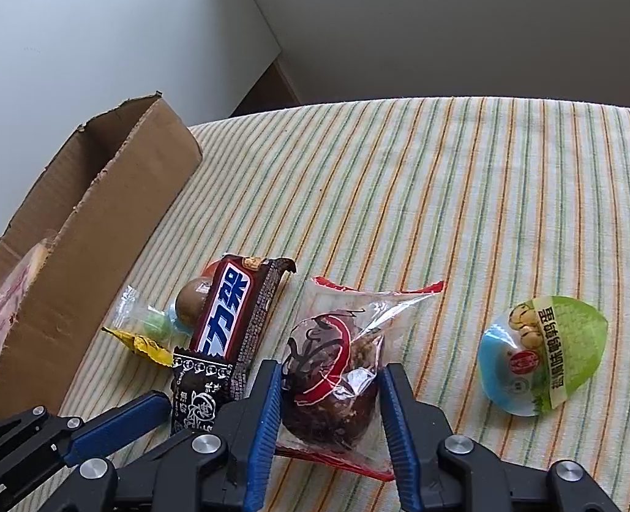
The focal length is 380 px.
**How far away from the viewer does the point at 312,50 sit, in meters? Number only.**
0.653

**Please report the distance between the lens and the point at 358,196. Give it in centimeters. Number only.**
19.2

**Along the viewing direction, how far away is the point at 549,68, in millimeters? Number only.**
483

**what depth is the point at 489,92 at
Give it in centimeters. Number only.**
57.9

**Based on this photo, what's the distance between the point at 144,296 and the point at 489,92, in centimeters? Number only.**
63.8

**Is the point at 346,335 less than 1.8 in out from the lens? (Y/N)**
N

